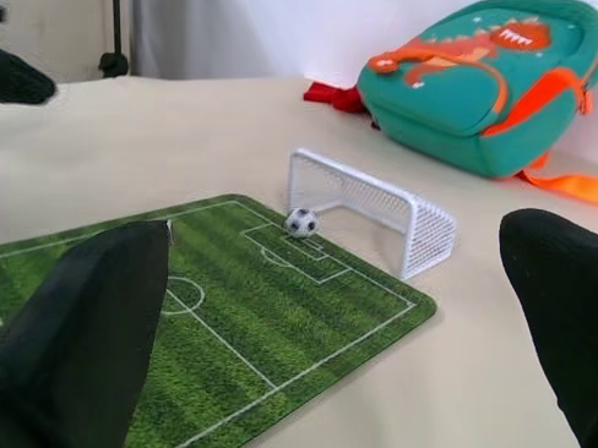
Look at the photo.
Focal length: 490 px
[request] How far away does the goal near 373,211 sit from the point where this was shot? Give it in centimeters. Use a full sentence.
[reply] The distance between the lens and the goal near 373,211 is 39.0 centimeters.
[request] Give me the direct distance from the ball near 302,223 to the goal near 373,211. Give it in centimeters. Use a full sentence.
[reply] In the real scene, the ball near 302,223 and the goal near 373,211 are separated by 7.5 centimeters, point to point.
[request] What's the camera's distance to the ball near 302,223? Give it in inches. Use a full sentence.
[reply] Relative to the camera, the ball near 302,223 sits at a depth of 13.5 inches.
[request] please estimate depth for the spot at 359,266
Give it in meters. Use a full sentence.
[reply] The camera sees the spot at 359,266 at a depth of 0.315 meters.
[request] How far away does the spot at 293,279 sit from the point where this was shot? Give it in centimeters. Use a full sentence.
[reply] From the lens, the spot at 293,279 is about 29.3 centimeters away.
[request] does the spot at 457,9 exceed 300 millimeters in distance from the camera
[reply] Yes.
